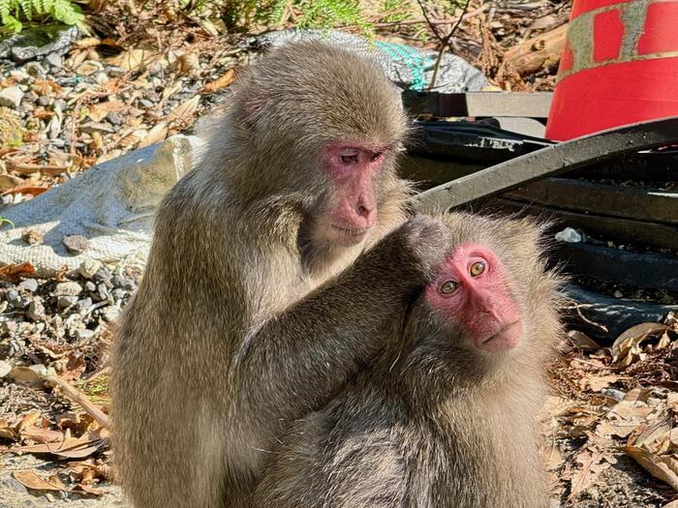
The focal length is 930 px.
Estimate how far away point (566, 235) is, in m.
5.324
